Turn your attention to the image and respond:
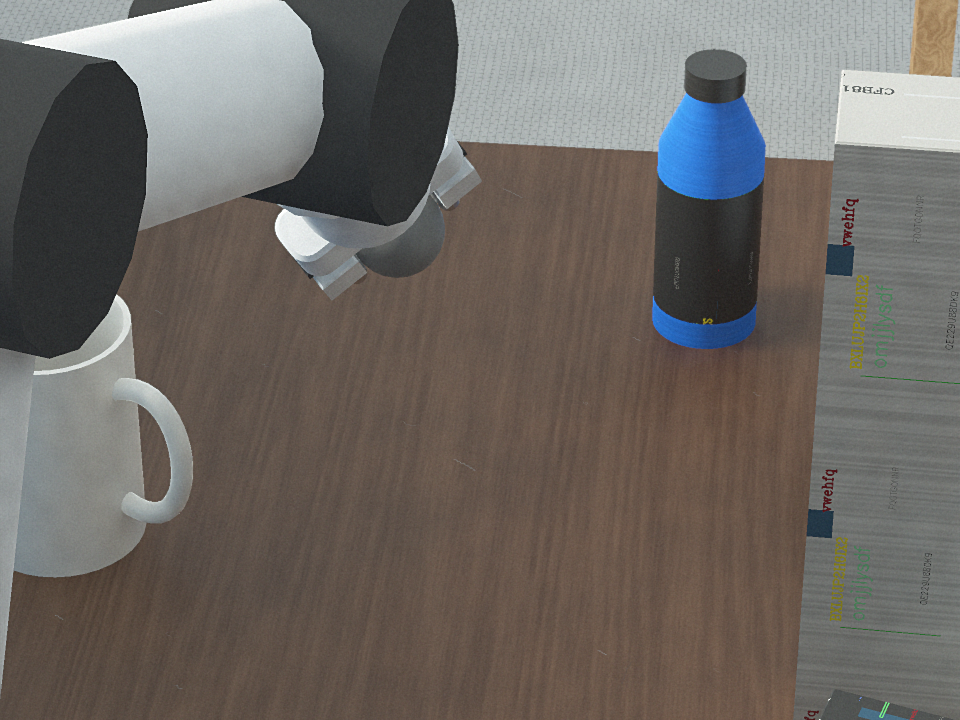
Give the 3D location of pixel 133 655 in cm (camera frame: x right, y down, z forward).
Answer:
(-15.4, 13.2, 143.5)

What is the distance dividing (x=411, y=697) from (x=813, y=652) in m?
0.18

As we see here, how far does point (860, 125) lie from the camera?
1207mm

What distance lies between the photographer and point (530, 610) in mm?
1460

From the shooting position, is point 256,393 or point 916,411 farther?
point 256,393

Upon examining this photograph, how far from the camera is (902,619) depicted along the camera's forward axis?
1323 mm

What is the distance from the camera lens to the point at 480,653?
4.709ft

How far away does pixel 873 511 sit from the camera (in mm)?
1293

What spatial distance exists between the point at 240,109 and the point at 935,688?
419 mm

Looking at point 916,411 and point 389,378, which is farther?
point 389,378

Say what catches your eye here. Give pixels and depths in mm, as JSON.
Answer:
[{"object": "bottle", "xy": [709, 208], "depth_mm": 1580}]

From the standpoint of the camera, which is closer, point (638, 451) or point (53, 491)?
point (53, 491)

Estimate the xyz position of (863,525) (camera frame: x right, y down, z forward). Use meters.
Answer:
(0.154, 0.067, 1.298)

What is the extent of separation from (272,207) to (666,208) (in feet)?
0.82

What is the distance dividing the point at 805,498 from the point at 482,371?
0.607ft

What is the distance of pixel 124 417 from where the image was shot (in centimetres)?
145.5

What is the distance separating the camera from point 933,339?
124.2cm

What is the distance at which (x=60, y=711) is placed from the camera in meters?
1.40
